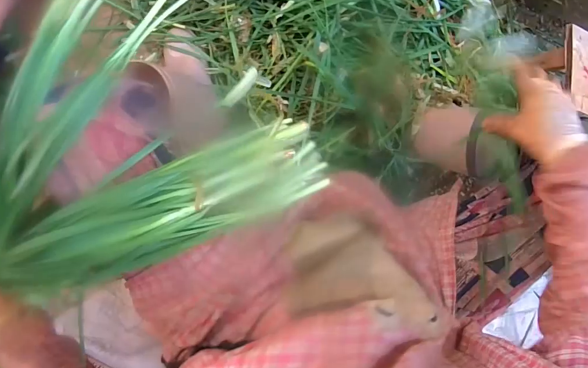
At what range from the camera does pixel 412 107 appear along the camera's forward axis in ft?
1.883

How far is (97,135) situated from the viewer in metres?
0.264

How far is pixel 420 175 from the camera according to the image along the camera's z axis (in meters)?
0.697

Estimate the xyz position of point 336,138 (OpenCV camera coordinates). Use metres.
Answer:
(0.078, -0.081, 0.640)

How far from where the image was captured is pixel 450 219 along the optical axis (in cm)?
40.6

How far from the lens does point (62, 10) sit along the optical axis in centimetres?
24.9

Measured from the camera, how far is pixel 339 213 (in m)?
0.393

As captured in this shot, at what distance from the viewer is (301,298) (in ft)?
0.984

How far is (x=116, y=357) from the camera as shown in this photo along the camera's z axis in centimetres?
80.2

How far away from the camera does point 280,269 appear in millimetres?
338
